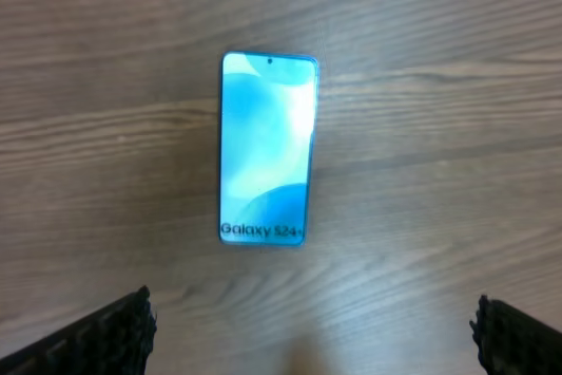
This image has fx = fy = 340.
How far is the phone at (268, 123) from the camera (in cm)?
27.8
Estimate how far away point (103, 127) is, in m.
0.277
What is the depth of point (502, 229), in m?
0.328
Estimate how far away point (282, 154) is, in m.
0.282
